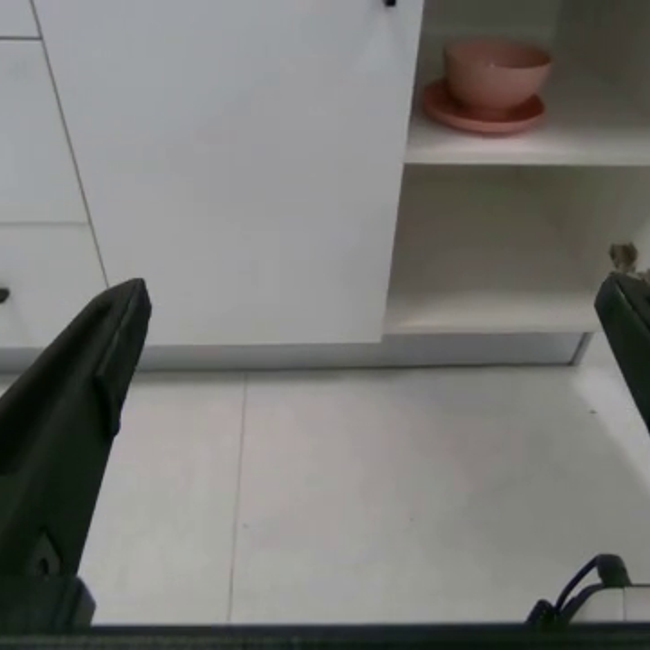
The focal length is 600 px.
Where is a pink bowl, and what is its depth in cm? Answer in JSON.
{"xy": [495, 69], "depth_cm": 75.7}
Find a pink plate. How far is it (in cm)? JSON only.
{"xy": [448, 111], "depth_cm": 79.7}
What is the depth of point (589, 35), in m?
0.98
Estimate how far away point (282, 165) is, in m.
0.72
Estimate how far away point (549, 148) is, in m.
0.77
